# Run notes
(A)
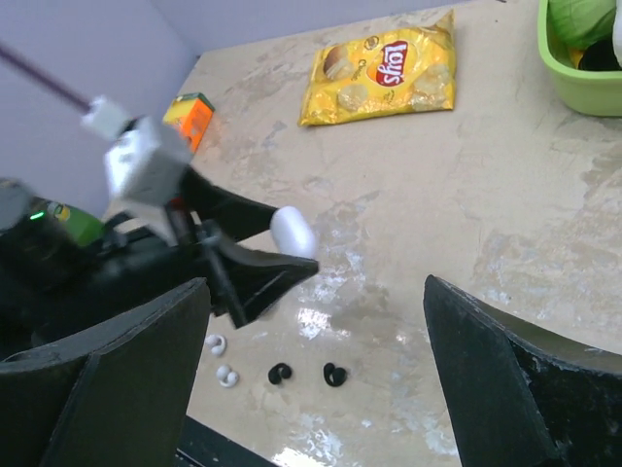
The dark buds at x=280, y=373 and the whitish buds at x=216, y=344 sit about 109 mm from each other.
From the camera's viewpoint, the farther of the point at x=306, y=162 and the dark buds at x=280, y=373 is the point at x=306, y=162.
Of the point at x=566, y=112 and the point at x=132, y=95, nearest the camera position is the point at x=566, y=112.
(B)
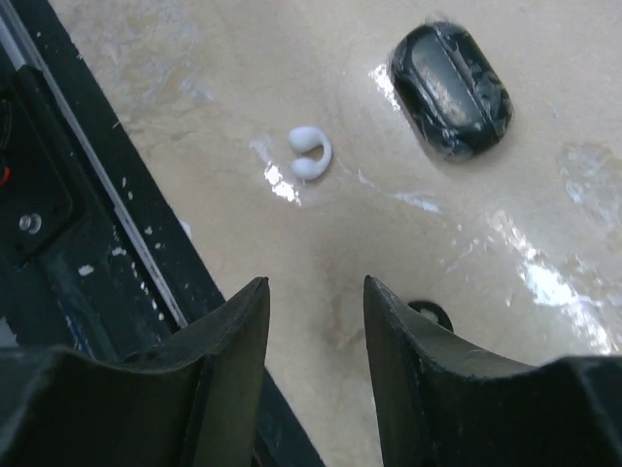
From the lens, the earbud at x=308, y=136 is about 203 mm away.
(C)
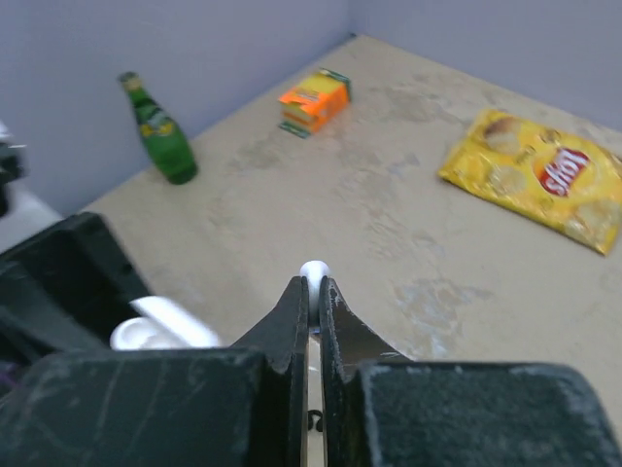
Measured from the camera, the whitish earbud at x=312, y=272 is 147 mm away.
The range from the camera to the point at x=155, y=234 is 592 mm.
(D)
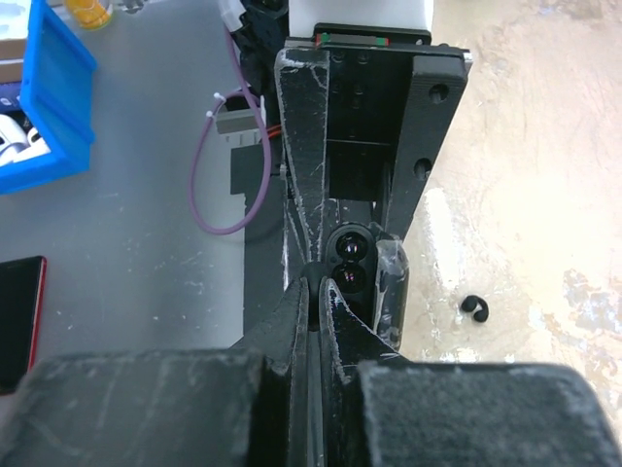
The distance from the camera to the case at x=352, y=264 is 175 mm.
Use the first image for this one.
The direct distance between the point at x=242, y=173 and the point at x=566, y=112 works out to 459 mm.
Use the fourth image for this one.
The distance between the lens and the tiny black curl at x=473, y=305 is 369 mm.
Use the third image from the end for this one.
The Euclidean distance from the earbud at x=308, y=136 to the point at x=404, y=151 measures 51 mm.
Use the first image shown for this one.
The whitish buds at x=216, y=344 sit 495 mm from the camera.
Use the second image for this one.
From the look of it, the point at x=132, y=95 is 252 mm from the camera.
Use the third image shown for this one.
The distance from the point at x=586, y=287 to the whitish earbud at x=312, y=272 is 436 mm.
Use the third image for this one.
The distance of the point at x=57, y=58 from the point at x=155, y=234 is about 287 mm.
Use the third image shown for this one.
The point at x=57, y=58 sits 546 mm from the camera.
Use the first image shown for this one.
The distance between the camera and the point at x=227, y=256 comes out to 256 mm.
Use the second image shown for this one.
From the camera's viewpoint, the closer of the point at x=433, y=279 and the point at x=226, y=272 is the point at x=433, y=279.
